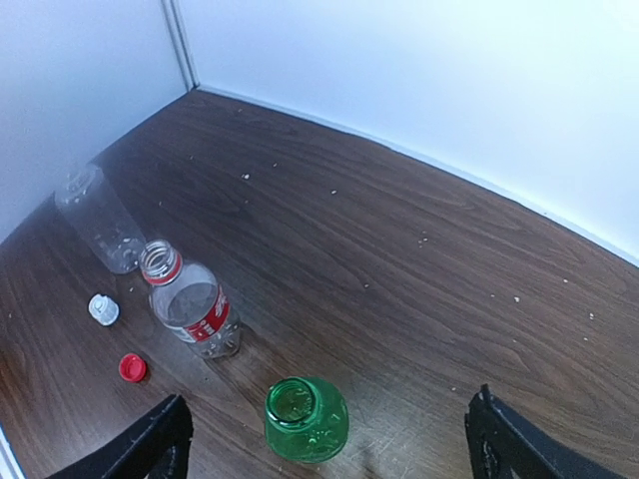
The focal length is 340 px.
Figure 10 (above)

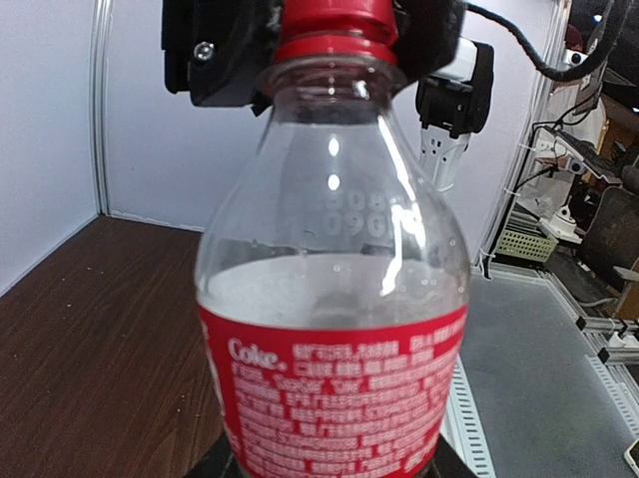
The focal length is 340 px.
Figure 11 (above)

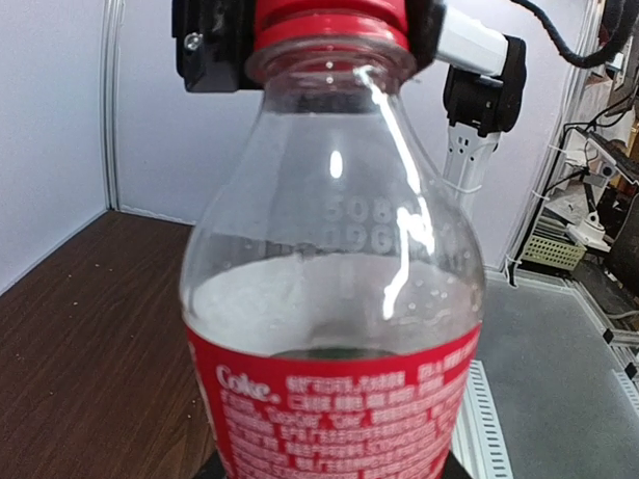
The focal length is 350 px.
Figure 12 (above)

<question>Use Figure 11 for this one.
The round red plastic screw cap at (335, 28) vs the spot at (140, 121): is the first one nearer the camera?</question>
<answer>yes</answer>
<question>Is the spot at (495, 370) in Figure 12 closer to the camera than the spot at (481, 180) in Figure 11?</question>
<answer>yes</answer>
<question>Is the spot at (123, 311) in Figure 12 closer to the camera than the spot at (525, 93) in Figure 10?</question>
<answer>no</answer>
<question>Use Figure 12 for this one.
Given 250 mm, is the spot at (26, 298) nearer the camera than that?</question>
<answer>no</answer>
